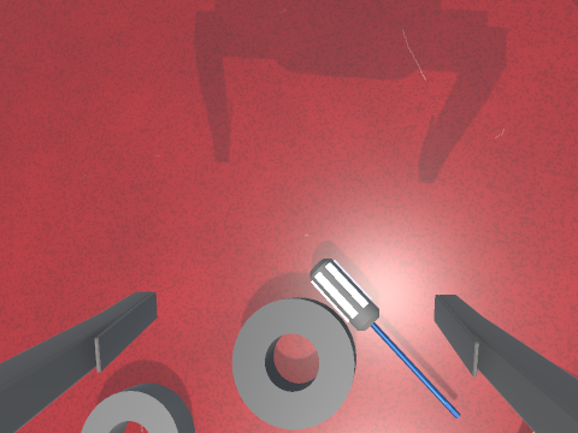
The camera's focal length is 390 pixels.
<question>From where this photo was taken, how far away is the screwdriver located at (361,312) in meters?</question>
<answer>Approx. 0.220 m</answer>
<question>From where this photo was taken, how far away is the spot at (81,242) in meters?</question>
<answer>Approx. 0.291 m</answer>
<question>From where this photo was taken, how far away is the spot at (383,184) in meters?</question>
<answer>Approx. 0.247 m</answer>
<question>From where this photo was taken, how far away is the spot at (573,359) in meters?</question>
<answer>Approx. 0.206 m</answer>
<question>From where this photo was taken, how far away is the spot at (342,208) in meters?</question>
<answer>Approx. 0.251 m</answer>
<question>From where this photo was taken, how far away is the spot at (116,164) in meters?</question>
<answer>Approx. 0.295 m</answer>
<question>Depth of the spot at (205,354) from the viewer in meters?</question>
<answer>Approx. 0.256 m</answer>
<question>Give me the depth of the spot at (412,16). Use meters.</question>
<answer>Approx. 0.262 m</answer>
